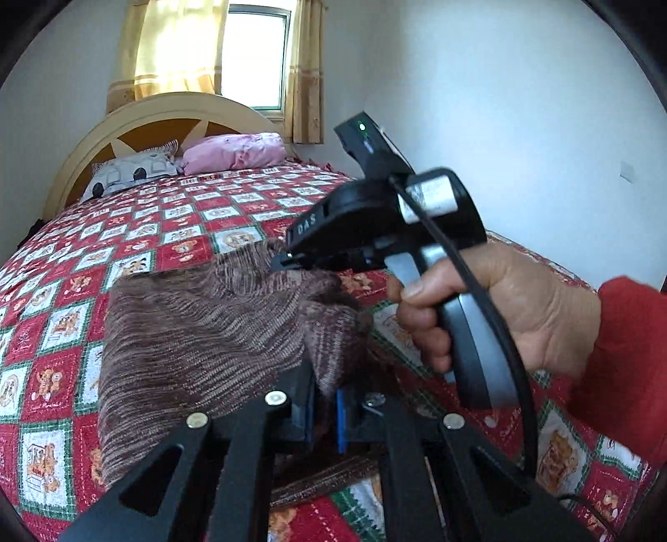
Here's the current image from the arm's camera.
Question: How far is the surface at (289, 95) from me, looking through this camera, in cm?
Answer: 139.2

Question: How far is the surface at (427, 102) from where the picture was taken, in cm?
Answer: 120.8

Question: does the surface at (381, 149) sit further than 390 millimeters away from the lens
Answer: no

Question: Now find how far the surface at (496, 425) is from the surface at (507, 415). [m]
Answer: 0.016

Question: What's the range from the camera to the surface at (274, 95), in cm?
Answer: 147.6

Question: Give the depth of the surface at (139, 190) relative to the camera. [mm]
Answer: 856

